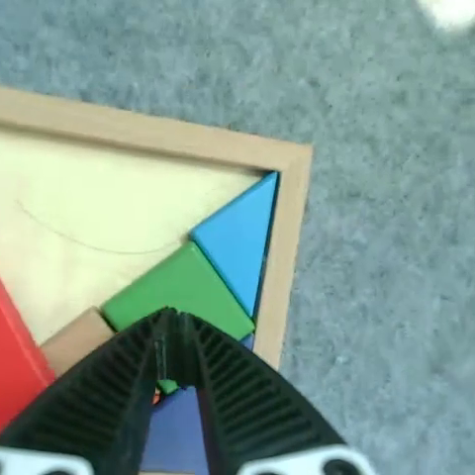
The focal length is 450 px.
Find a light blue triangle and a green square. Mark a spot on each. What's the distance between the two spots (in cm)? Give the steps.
Light blue triangle: at (231, 237), depth ≈ 14.6 cm
Green square: at (185, 282), depth ≈ 14.4 cm
Difference across the image ≈ 2.1 cm
Depth difference = 14.6 - 14.4 = 0.2 cm
Total distance = √(difference across the image² + depth difference²) = √(2.1² + 0.2²) = 2.1 cm
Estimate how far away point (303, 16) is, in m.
0.159
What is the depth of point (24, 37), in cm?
14.4
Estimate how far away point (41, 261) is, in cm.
14.5
